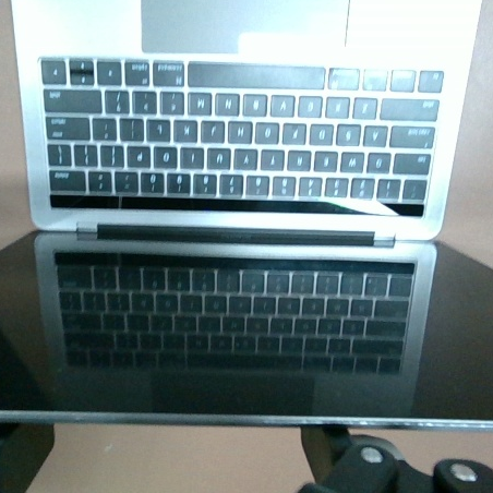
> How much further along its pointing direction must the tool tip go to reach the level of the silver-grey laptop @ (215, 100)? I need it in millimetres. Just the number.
136
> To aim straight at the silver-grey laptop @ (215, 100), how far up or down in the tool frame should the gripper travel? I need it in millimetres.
143 up
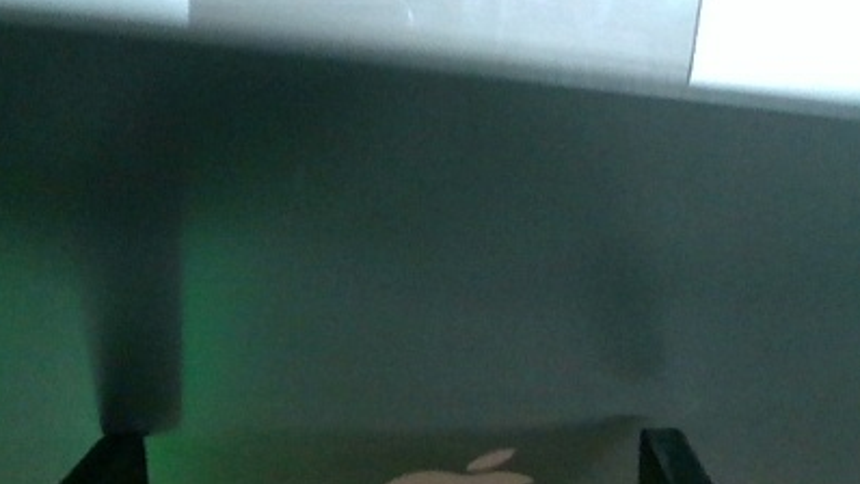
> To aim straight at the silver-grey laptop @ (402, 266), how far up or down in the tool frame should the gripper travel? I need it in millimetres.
47 up
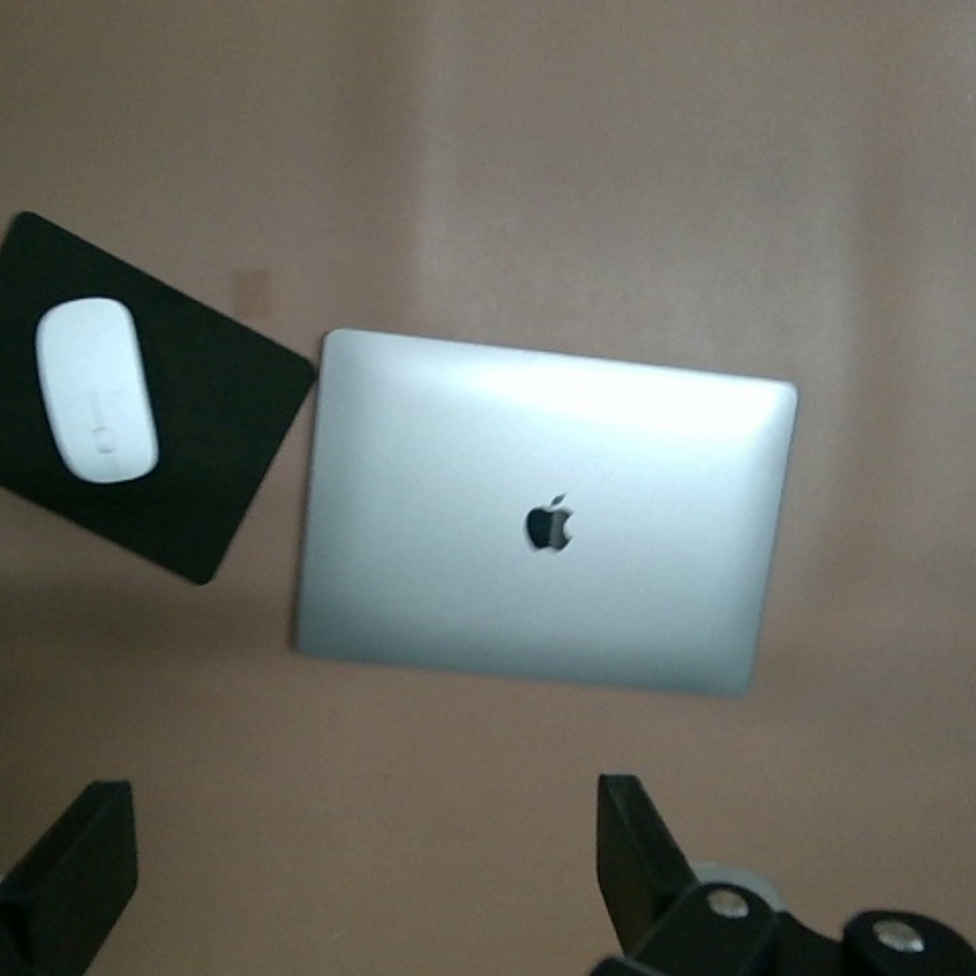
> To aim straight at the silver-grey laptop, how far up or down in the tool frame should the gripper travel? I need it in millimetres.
21 up
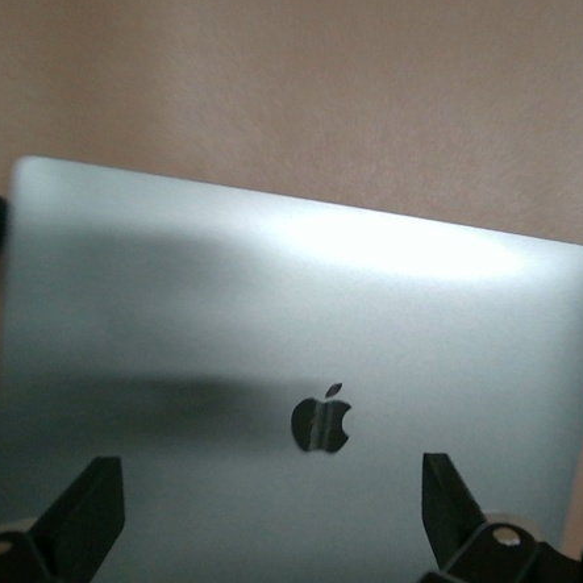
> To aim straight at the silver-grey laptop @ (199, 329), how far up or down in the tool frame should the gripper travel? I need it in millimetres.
28 up
